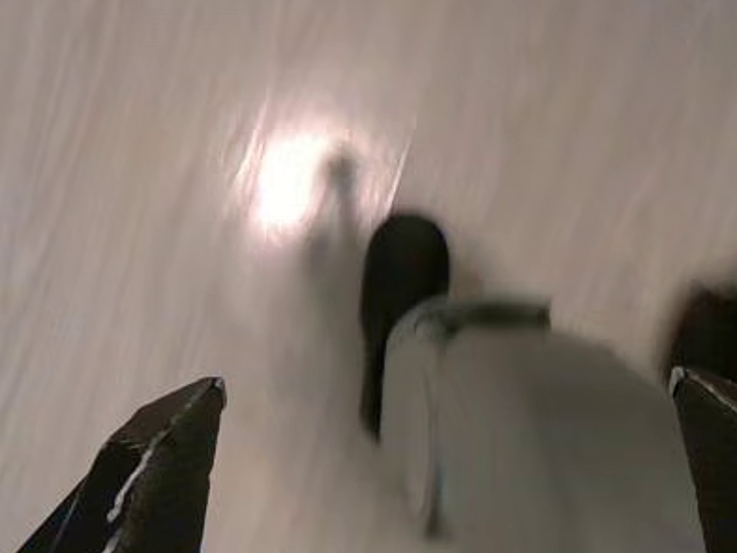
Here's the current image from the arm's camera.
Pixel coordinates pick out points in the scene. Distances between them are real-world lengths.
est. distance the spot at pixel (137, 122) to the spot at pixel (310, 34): 0.157 metres
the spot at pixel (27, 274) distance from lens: 0.624 metres
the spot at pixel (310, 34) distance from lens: 0.622 metres
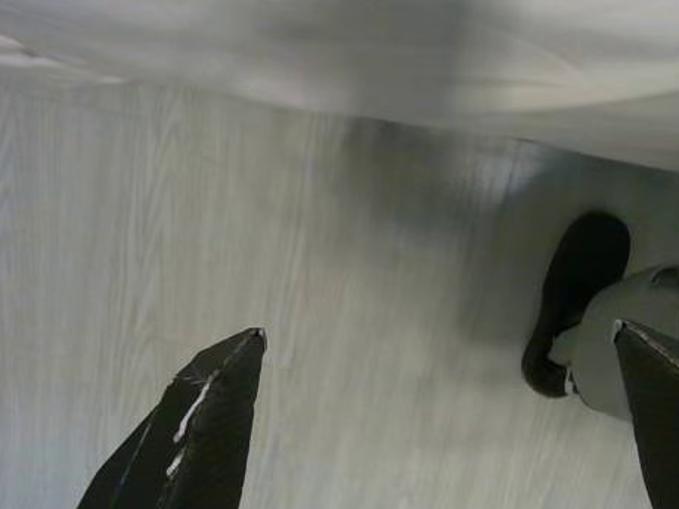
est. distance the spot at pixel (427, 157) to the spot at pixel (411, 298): 0.151 metres
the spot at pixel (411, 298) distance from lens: 0.643 metres
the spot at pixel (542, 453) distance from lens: 0.622 metres
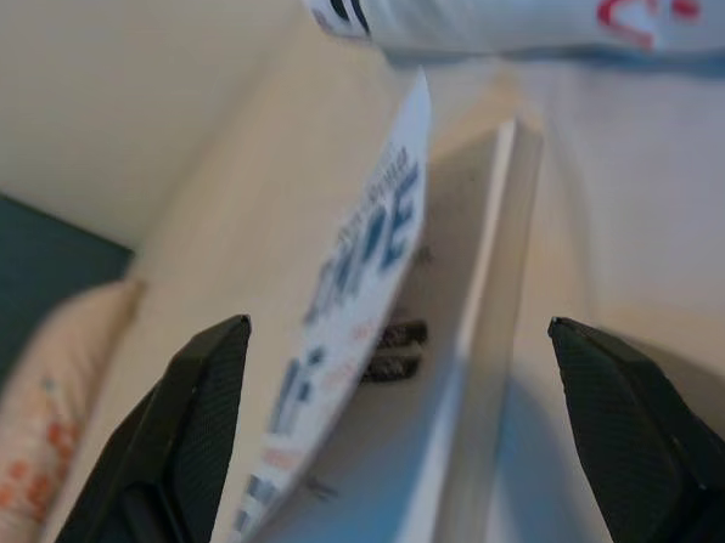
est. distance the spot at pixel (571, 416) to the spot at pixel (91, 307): 1.108 metres
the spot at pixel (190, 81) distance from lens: 0.877 metres
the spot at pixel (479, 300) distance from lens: 0.135 metres
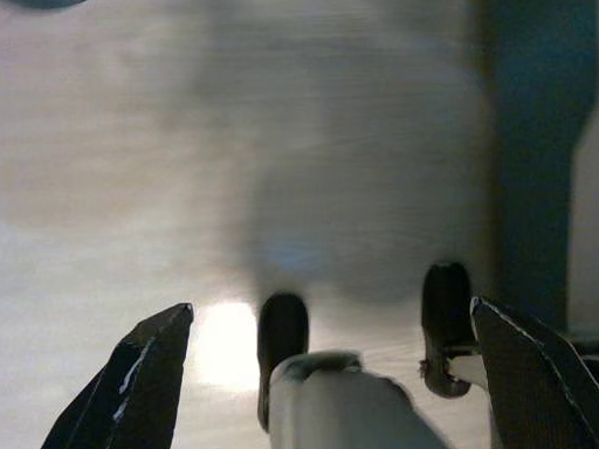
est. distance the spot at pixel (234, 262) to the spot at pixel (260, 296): 0.056 metres
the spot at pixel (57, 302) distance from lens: 0.595 metres
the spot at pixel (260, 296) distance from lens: 0.628 metres
